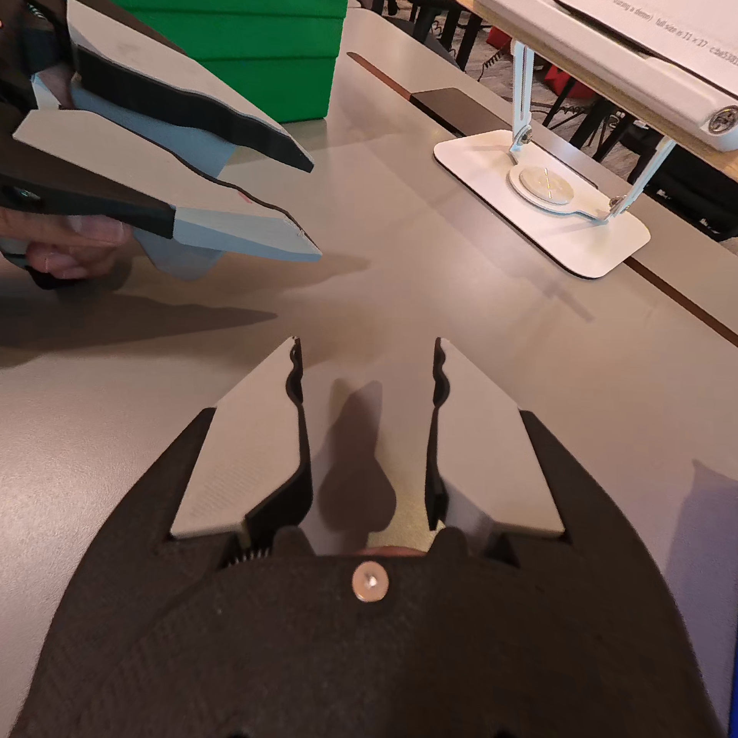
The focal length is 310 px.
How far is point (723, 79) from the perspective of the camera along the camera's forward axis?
0.169 metres

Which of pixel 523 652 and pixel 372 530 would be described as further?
pixel 372 530

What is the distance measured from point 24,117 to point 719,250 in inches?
23.40

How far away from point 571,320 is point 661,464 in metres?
0.118

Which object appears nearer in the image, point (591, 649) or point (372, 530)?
point (591, 649)

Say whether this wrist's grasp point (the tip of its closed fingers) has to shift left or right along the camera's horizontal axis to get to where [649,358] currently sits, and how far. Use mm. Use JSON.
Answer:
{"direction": "right", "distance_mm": 229}

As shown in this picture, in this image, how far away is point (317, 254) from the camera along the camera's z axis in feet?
0.504

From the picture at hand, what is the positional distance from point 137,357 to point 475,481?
181 millimetres

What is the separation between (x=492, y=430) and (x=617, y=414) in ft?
0.634

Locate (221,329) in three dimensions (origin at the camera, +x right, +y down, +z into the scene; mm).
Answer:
(-89, -24, 186)

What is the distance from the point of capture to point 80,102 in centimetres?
12.6

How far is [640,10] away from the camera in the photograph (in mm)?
181

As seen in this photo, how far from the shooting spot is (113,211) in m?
0.101

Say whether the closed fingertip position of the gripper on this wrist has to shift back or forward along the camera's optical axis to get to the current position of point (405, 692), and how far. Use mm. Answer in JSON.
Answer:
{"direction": "back", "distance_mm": 113}

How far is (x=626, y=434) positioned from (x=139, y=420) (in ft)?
0.964

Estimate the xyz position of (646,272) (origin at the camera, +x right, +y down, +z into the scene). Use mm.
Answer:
(282, -98, 314)

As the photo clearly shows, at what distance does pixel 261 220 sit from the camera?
12.9 centimetres

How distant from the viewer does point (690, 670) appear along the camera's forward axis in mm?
44

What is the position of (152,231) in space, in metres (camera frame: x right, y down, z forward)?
(-0.080, -0.051, 0.115)

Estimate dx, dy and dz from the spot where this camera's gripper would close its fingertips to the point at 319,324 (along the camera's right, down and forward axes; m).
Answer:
(-0.032, -0.014, 0.050)

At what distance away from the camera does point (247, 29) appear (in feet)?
0.769

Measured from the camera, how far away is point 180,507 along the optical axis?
0.211ft

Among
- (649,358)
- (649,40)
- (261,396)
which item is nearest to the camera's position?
(261,396)

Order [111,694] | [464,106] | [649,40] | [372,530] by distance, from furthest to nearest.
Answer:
[464,106]
[649,40]
[372,530]
[111,694]

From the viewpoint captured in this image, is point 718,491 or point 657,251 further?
point 657,251

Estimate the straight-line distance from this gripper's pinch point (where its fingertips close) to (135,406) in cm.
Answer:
12.2

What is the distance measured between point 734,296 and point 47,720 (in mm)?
527
